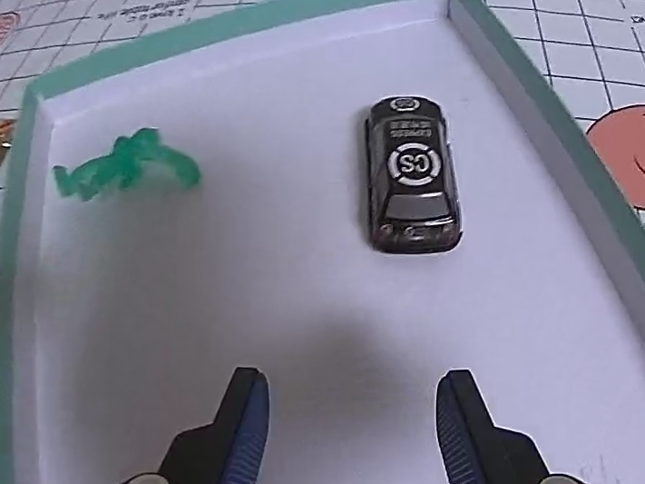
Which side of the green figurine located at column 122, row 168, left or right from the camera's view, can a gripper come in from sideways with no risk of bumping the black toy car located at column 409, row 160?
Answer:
left
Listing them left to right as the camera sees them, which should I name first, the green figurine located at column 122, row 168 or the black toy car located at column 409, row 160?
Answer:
the green figurine
